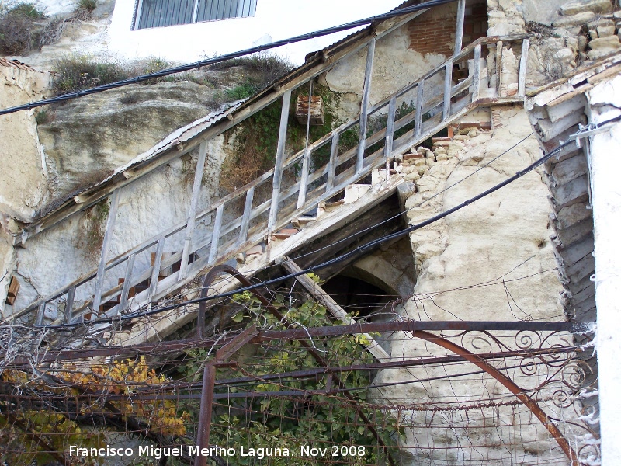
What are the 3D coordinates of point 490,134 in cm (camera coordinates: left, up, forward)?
(-240, 131, 1093)

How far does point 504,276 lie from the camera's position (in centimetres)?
987

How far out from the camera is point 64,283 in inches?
489

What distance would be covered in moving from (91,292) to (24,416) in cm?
394

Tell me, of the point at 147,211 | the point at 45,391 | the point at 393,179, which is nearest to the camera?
the point at 45,391

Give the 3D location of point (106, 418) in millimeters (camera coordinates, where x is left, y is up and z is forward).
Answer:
(2235, -2030, 8977)

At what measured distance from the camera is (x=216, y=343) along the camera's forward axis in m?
6.89

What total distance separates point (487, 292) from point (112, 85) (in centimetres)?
515

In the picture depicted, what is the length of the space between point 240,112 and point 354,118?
8.45 ft

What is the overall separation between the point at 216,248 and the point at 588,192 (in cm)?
547

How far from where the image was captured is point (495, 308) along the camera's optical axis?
9.77 m

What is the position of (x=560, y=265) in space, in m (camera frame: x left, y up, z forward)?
(-2.09, -0.27, 6.84)

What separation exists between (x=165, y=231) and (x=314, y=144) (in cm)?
235

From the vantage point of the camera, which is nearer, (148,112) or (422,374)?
(422,374)

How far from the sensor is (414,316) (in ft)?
33.0

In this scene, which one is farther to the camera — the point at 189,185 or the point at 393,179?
the point at 189,185

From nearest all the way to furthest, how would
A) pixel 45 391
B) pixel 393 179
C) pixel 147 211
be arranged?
1. pixel 45 391
2. pixel 393 179
3. pixel 147 211

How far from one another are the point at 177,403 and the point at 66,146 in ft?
20.2

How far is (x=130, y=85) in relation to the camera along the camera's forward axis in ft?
45.3

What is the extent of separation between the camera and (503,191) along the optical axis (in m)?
10.5

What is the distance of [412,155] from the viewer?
431 inches

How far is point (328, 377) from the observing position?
26.5 feet

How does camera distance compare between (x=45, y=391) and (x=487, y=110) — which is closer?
(x=45, y=391)
